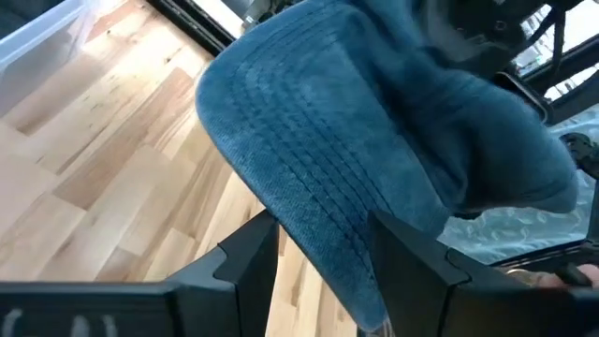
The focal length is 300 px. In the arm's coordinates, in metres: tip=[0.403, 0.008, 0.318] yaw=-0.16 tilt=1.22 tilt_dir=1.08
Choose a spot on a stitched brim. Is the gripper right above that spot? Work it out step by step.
Stitched brim: pixel (309, 168)
Going straight down, the gripper lands at: (329, 224)
Error right in the image ≈ -0.014 m
Error up in the image ≈ 0.016 m
Image right, in the arm's axes = (cos(yaw), sin(yaw)) = (cos(-0.16), sin(-0.16)) = (0.987, -0.159)
Image up, in the arm's axes = (-sin(yaw), cos(yaw)) = (0.159, 0.987)
Move = error right × image right + error up × image up = -0.014 × (0.987, -0.159) + 0.016 × (0.159, 0.987) = (-0.011, 0.018) m
Target = tip + move = (0.403, 0.008) + (-0.011, 0.018) = (0.392, 0.026) m
Length of the move = √((-0.011)² + 0.018²) = 0.021 m
Lined up (within 0.02 m)? 0.021 ≥ 0.02, so no
